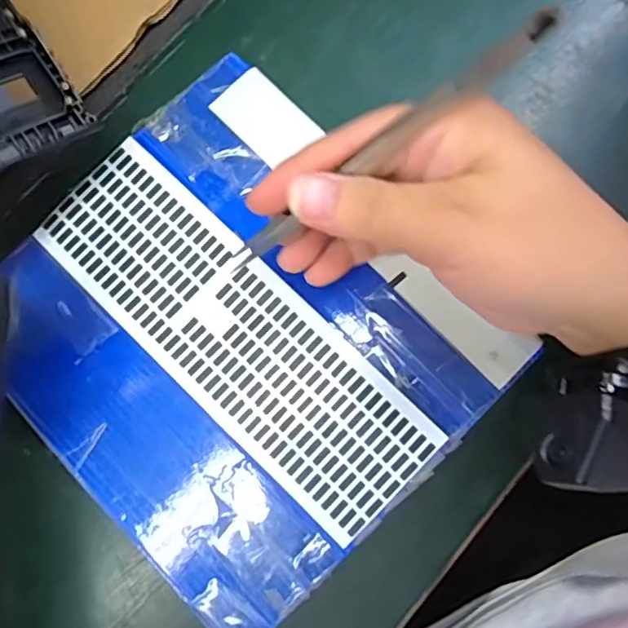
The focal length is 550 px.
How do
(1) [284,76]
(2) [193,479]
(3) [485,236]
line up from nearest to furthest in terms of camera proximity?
(3) [485,236], (2) [193,479], (1) [284,76]

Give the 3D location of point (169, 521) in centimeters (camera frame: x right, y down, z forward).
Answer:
(-6.3, 9.1, 24.1)

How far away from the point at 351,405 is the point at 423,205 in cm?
10.7

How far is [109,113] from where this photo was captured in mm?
274

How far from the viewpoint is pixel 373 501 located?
9.32 inches

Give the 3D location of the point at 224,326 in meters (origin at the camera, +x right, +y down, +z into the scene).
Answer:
(-0.040, 0.006, 0.250)

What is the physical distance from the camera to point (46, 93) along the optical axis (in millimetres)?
219

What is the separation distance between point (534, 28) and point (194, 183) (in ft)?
0.537

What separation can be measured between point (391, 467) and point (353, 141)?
138 mm

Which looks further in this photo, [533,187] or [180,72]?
[180,72]

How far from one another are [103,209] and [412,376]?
16.2 centimetres

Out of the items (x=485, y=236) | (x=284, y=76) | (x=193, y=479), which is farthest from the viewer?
(x=284, y=76)

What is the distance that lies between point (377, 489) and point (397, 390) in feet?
0.143

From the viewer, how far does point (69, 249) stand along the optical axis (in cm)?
25.6

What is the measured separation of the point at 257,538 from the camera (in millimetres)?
238

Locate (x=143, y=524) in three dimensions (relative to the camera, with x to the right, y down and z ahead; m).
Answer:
(-0.075, 0.092, 0.240)

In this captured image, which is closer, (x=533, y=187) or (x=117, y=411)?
(x=533, y=187)

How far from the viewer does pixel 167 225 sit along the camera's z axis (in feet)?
0.837

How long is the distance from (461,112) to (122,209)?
164 millimetres

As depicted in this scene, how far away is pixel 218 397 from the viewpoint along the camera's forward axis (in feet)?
0.801

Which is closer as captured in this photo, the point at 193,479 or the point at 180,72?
the point at 193,479

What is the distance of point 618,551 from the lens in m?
0.312

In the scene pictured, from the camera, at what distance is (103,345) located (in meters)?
0.252
